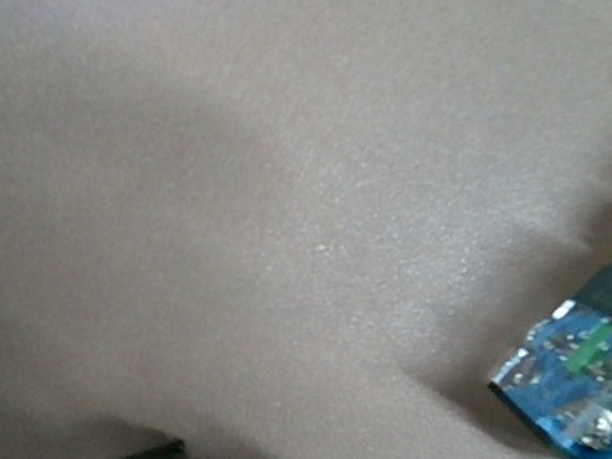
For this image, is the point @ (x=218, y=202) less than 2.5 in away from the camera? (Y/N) N
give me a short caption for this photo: shiny patterned object on a plain, soft-looking surface
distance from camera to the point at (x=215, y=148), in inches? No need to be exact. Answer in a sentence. It's 6 in away.
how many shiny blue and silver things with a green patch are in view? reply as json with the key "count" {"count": 1}
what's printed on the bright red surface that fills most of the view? nothing, and it's greyish-beige, not red
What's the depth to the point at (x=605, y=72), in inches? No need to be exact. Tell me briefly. Looks like 6 in.
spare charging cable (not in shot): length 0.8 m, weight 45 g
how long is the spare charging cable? the spare charging cable is 0.8 m long.
